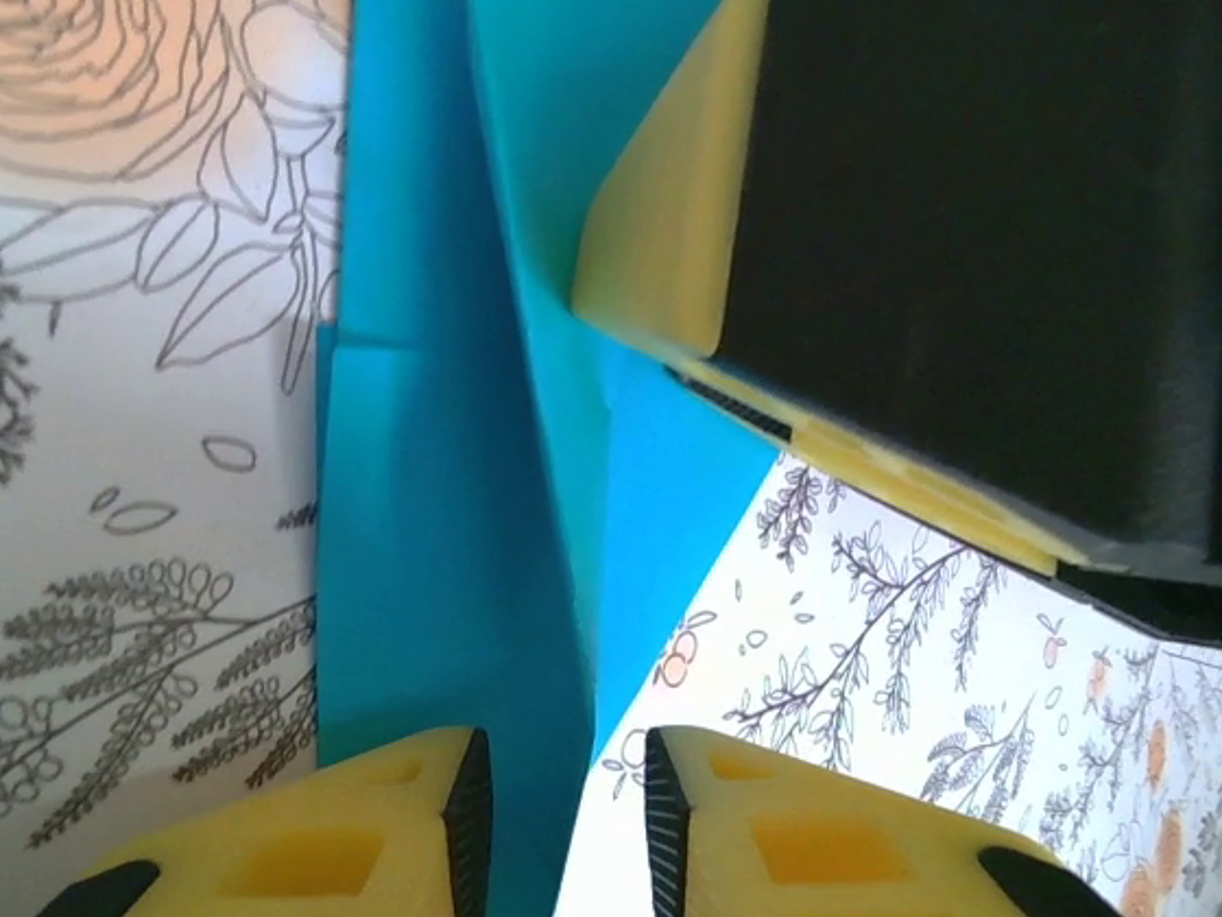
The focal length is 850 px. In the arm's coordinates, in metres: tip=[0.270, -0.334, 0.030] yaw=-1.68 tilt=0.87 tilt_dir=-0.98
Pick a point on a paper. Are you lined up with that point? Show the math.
Paper: at (439, 540)
Going straight down, the gripper lands at: (520, 746)
Error right in the image: about -0.009 m
Error up in the image: about 0.024 m
Image right, in the arm's axes = (cos(yaw), sin(yaw)) = (cos(-1.68), sin(-1.68)) = (-0.109, -0.994)
Image up, in the arm's axes = (-sin(yaw), cos(yaw)) = (0.994, -0.109)
Move = error right * image right + error up * image up = -0.009 * (-0.109, -0.994) + 0.024 * (0.994, -0.109) = (0.025, 0.006) m
New position = tip + move = (0.270, -0.334) + (0.025, 0.006) = (0.295, -0.328) m
Distance to move = sqrt(0.025^2 + 0.006^2) = 0.026 m
Lined up (within 0.02 m)? 0.026 >= 0.02, so no
